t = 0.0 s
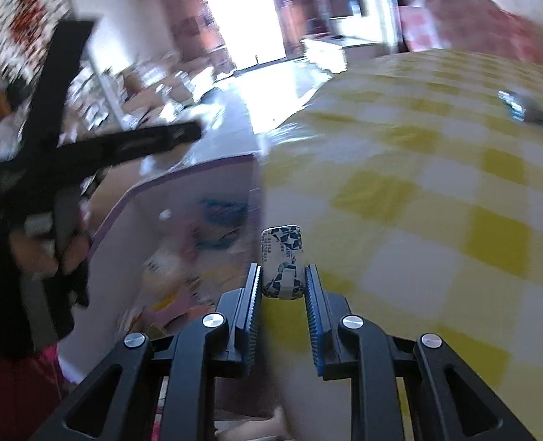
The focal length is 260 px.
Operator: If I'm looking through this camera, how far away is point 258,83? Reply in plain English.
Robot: From where the picture was taken, point 258,83 is about 361.3 cm away.
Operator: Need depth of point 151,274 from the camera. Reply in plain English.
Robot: Point 151,274 is at a depth of 33.1 cm.
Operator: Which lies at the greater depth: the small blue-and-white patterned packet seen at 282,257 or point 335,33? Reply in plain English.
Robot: Comparing point 335,33 and the small blue-and-white patterned packet seen at 282,257, the more distant object is point 335,33.
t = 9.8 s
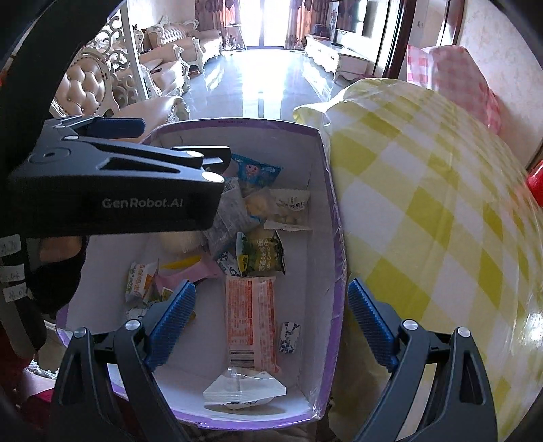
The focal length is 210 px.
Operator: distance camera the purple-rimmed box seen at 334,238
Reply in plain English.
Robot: The depth at the purple-rimmed box seen at 334,238 is 17.1 cm.
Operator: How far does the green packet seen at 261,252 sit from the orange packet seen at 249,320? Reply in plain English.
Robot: Taking depth into account, the orange packet seen at 249,320 and the green packet seen at 261,252 are 7.8 cm apart.
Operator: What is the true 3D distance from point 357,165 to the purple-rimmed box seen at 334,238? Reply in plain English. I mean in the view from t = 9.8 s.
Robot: The estimated distance from the purple-rimmed box seen at 334,238 to point 357,165 is 8.6 cm.
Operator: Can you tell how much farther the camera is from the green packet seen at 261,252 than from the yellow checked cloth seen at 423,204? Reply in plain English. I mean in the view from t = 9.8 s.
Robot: The distance from the camera to the green packet seen at 261,252 minus the distance to the yellow checked cloth seen at 423,204 comes out to 6.1 cm.
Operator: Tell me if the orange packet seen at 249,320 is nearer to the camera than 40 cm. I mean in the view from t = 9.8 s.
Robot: yep
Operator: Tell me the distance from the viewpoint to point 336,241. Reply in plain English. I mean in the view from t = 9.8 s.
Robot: Point 336,241 is at a depth of 16.4 cm.
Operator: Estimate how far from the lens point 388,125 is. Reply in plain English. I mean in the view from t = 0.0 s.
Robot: The photo places point 388,125 at a depth of 28.4 cm.
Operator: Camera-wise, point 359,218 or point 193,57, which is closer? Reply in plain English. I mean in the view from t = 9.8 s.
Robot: Of point 359,218 and point 193,57, nearest the camera position is point 359,218.
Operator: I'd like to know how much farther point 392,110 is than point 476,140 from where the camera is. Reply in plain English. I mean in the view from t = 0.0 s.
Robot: Taking point 476,140 as the reference, point 392,110 is farther away by 8.8 cm.
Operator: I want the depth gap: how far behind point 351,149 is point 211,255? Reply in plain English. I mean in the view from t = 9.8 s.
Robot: Seen from the camera, point 211,255 lies further off than point 351,149 by about 4.3 cm.
